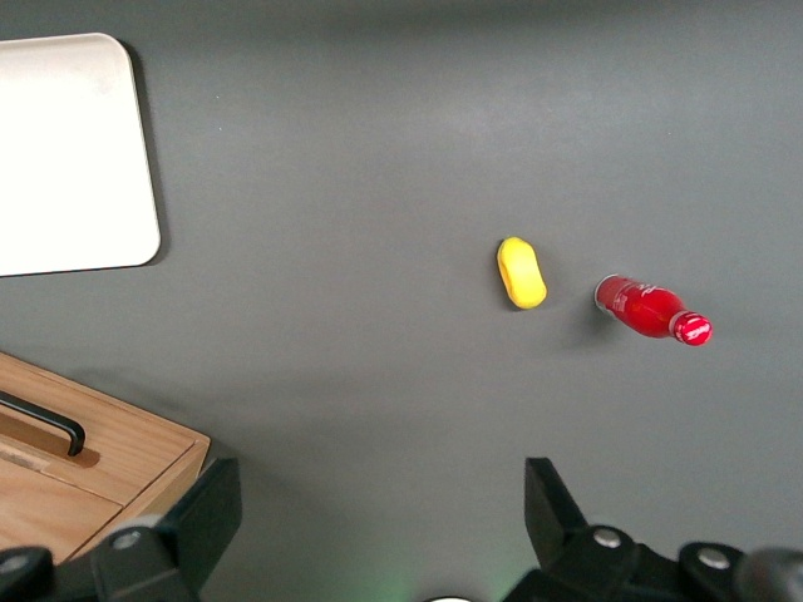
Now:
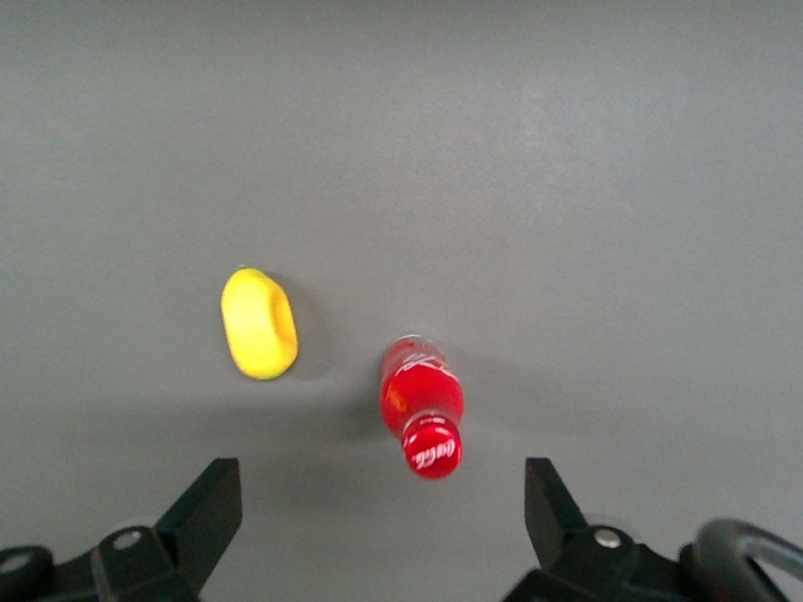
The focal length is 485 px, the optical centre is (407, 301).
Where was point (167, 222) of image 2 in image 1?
[454, 210]
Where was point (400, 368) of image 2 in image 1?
[642, 292]
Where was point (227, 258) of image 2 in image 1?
[492, 231]
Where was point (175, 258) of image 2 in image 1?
[459, 234]
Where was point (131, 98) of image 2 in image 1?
[429, 130]
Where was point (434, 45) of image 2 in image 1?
[630, 74]
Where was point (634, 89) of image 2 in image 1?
[775, 89]
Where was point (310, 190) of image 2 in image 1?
[547, 181]
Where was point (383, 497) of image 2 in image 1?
[595, 381]
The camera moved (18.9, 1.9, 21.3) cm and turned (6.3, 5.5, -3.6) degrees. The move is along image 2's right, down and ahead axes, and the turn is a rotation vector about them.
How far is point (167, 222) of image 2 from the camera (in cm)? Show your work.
Match in image 1: (454, 210)
Lens distortion: small
Corrected for the turn = (454, 210) rotated by (-6.3, -5.5, 3.6) degrees = (411, 266)
Shift in x = 411 - 167 = 244 px
Pixels from centre = 411 - 407 = 4 px
Depth = (focal length * move right - pixels from centre * move ahead) / shift = (485 * 18.9 - 4 * 21.3) / 244 = (9166.5 - 85.2) / 244 = 9081.3 / 244 = 37.2 cm
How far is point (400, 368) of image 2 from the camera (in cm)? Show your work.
Match in image 1: (642, 292)
Lens distortion: small
Corrected for the turn = (642, 292) rotated by (-6.3, -5.5, 3.6) degrees = (586, 358)
Shift in x = 586 - 400 = 186 px
Pixels from centre = 586 - 407 = 179 px
Depth = (focal length * move right - pixels from centre * move ahead) / shift = (485 * 18.9 - 179 * 21.3) / 186 = (9166.5 - 3812.7) / 186 = 5353.8 / 186 = 28.8 cm
